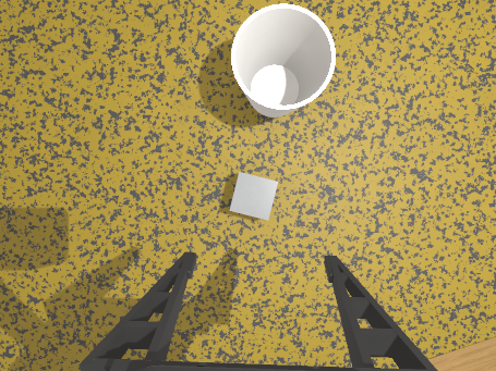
What's the planar correction from the current tool axis to the cup at pixel 282,59 in mm?

18 to the right and 84 up

What's the straight-line gap from fingertip to the cube at pixel 253,196 in mm?

132

The cup at pixel 282,59 — depth in mm?

330

Which is nearer the gripper, pixel 277,192 or pixel 188,342?

pixel 277,192

Left or right of the gripper: pixel 222,189?

left

After going 400 millimeters forward, am I still short of pixel 222,189? Yes or no?

no

